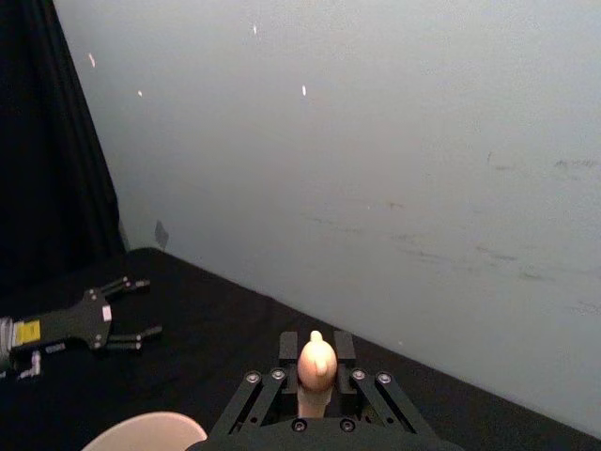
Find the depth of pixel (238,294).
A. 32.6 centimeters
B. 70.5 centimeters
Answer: B
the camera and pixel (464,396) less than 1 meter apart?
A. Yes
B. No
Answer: A
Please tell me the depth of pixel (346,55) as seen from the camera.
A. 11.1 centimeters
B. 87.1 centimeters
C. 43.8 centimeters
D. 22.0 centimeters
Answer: C
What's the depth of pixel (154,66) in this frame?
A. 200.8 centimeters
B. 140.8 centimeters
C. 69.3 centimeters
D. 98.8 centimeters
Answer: C
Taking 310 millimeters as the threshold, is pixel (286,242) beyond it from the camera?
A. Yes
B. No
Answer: A
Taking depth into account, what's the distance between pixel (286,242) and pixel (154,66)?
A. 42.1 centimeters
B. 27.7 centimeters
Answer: A
